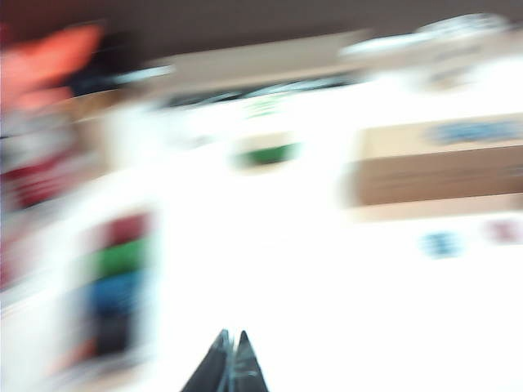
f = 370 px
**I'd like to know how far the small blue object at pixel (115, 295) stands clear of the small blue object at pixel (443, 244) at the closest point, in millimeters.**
283

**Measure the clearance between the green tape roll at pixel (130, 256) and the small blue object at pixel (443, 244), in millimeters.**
285

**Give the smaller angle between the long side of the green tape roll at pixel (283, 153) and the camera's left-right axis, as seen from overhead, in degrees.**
5

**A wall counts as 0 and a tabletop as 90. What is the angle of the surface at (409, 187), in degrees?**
2

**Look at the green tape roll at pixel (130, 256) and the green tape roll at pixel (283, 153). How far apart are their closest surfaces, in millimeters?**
185

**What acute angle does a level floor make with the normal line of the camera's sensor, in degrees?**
42

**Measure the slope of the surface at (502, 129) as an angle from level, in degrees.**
2

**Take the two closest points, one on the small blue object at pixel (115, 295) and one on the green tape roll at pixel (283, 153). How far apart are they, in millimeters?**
222

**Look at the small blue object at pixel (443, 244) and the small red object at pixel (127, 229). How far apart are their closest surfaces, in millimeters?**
293

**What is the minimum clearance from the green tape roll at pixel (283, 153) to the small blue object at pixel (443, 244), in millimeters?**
200

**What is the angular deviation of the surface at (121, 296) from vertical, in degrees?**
64

